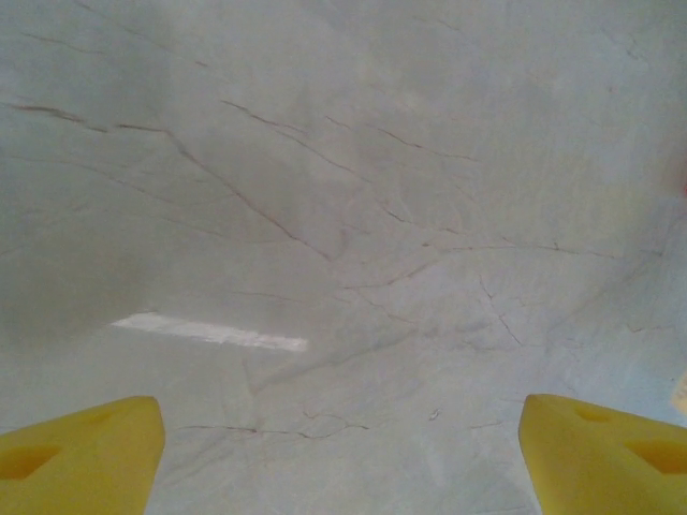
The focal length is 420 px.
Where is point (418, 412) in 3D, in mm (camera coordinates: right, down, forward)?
(36, 68, 187)

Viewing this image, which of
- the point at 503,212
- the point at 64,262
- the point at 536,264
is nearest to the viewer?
the point at 64,262

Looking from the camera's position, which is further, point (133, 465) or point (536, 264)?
point (536, 264)

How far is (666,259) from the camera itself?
0.24 m

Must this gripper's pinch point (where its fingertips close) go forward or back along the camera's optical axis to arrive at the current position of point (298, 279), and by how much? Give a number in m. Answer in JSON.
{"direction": "forward", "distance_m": 0.038}

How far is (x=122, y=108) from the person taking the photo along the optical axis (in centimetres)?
9.3

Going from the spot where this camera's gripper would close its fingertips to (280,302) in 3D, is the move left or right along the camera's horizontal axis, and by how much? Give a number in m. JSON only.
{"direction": "left", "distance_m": 0.018}

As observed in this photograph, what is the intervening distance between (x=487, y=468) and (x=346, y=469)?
10.6 cm

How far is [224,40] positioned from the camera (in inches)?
3.80

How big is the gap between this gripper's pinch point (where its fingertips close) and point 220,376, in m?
0.05

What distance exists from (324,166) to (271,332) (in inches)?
2.13

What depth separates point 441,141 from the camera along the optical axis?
135 mm

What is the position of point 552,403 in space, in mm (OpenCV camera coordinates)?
(42, 29, 82)

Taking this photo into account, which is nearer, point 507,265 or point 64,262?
point 64,262

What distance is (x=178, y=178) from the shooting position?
10.4 centimetres

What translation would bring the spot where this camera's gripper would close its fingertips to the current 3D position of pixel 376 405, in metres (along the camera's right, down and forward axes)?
(0.015, 0.024, 0.079)

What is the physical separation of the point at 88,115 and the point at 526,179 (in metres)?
0.14

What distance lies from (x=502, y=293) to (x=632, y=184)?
0.08m

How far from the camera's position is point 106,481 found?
7.2cm

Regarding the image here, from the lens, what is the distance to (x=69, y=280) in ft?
0.33

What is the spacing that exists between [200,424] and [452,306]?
10.3 centimetres

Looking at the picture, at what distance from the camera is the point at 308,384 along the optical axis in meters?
0.15

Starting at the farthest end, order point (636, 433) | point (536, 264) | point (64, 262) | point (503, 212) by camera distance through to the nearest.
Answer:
point (536, 264) > point (503, 212) > point (64, 262) > point (636, 433)

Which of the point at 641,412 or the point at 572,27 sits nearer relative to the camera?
the point at 572,27

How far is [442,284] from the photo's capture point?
0.16 meters

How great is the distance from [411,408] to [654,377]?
9.17 inches

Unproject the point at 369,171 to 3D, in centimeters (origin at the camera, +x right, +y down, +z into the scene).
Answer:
(1.0, -2.7, 12.8)
